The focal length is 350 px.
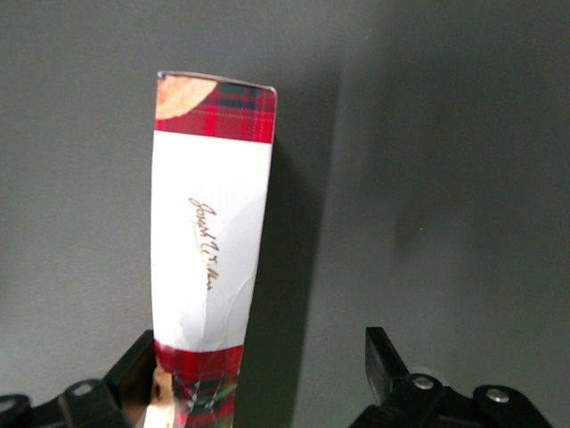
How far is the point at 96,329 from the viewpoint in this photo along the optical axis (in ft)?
0.65

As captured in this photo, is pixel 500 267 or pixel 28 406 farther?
pixel 500 267

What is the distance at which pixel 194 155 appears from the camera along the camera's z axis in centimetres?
11.2

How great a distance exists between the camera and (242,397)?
21.0 centimetres

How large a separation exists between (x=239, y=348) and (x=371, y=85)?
0.495ft

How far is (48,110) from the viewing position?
178 millimetres

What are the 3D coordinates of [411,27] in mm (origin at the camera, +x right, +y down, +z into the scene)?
(68, -105, 188)

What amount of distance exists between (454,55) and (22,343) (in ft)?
0.97

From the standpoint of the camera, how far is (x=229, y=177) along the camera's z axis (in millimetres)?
115

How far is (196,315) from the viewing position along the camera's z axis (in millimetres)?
121

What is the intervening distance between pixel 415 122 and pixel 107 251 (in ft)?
0.62

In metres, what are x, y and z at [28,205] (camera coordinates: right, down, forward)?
(-0.139, -0.007, 0.184)

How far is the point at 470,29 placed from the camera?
192 millimetres

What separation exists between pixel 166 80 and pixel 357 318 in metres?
0.16

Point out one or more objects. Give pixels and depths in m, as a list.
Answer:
- box [210,249]: 0.118 m

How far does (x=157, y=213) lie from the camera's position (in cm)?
11.8

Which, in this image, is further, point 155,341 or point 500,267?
point 500,267

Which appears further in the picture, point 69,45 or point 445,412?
point 69,45
